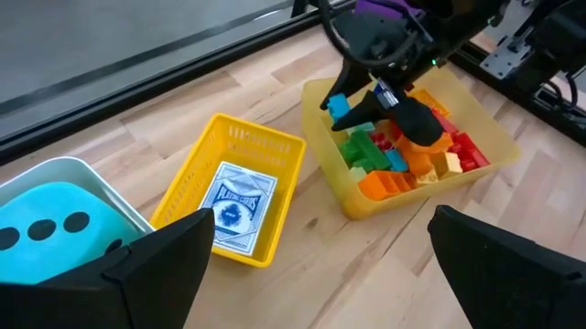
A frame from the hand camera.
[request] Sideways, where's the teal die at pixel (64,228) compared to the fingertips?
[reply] 18.1 cm left
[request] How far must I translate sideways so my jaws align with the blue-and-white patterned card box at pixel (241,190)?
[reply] 6.8 cm left
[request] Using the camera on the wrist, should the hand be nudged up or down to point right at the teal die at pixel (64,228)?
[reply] down
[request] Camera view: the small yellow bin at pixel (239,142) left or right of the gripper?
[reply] left
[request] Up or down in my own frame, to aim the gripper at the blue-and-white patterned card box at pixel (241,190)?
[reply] down
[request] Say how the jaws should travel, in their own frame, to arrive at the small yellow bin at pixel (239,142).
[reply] 7.9 cm left; 3.9 cm down; 25.2 cm forward
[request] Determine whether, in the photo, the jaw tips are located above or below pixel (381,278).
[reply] above
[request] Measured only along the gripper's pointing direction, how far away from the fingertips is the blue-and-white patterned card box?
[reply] approximately 18.7 cm
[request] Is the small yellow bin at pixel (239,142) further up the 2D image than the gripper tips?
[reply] yes
